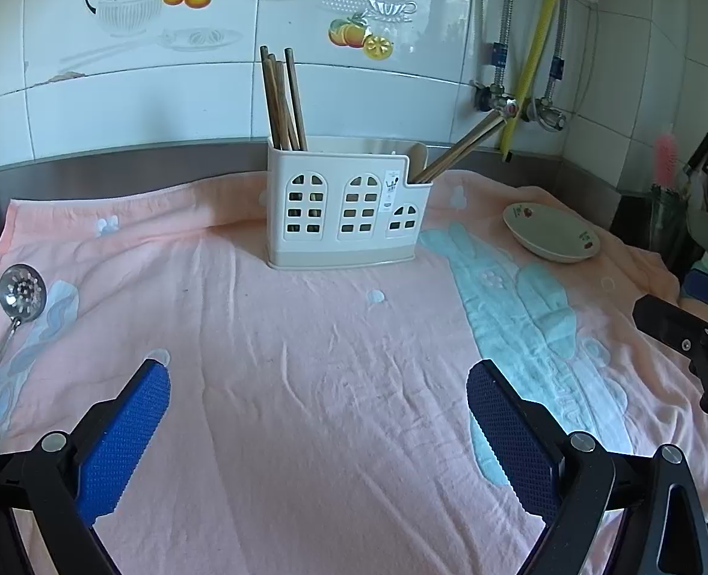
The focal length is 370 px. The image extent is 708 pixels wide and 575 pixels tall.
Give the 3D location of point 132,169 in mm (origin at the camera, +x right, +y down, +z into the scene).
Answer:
(-290, -152, 406)

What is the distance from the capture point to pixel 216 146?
1.426ft

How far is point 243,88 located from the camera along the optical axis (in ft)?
1.384

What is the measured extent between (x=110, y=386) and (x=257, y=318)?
6.14 inches

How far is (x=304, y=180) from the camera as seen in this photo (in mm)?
367

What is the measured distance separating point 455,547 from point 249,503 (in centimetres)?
14.1

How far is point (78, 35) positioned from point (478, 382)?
0.540 m

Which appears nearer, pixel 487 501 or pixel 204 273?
pixel 487 501

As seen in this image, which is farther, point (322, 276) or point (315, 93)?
point (315, 93)

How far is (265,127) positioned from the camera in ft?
1.533

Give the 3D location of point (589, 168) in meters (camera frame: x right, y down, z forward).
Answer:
(0.502, -0.234, 0.634)

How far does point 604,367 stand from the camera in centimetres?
35.2

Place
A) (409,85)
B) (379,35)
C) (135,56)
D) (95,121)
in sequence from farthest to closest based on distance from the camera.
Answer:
(409,85), (379,35), (95,121), (135,56)

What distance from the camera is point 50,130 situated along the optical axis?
0.340m

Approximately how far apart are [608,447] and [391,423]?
21.9cm

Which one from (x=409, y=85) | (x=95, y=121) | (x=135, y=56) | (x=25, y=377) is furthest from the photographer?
(x=409, y=85)

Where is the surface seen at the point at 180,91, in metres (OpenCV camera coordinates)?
(-0.221, -0.253, 0.391)

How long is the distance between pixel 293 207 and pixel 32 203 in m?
0.375

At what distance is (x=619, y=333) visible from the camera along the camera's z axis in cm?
39.6

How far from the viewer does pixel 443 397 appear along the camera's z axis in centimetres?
30.7

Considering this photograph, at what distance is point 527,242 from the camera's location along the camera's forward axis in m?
0.520

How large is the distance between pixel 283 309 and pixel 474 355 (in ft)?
0.653

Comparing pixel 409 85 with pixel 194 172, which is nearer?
pixel 194 172
